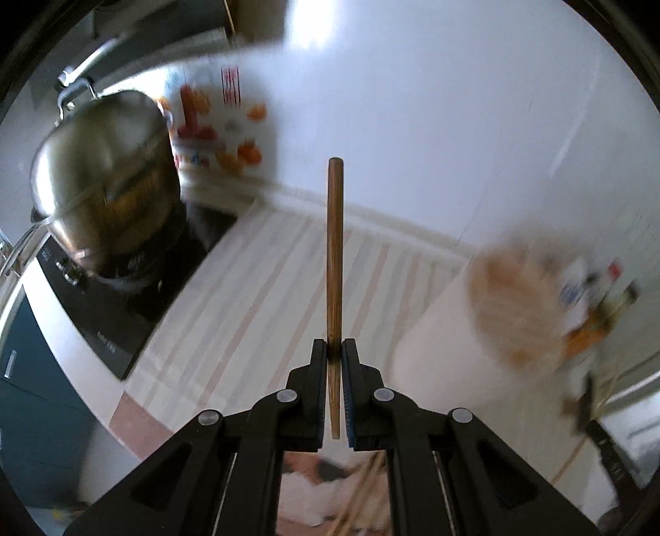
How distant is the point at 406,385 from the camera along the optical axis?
238mm

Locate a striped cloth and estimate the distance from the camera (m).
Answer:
(264,289), 0.390 m

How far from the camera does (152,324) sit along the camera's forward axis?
320 mm

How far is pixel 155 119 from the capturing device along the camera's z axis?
0.259m

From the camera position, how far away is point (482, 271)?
8.44 inches

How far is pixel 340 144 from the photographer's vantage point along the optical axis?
35.8 centimetres

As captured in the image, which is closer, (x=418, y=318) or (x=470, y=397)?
(x=470, y=397)

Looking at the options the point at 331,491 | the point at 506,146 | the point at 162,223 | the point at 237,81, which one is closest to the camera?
the point at 331,491

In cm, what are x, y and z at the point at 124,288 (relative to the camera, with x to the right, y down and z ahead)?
(-37.1, 1.8, 33.6)

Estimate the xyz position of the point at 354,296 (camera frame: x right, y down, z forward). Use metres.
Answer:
(0.035, 0.029, 0.404)

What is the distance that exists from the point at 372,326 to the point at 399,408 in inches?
12.31

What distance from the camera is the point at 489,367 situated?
0.161 metres

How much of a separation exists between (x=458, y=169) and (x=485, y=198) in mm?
65

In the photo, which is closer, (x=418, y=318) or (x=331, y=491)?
(x=331, y=491)

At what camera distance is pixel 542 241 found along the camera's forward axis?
1.064 feet

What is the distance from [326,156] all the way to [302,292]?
0.747 ft

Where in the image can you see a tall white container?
(446, 351)

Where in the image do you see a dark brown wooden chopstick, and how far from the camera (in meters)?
[335,256], 0.105 meters

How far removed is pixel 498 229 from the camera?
0.357m

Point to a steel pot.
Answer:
(103, 165)

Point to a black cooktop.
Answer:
(107, 322)

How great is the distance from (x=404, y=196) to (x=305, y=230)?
19.2cm
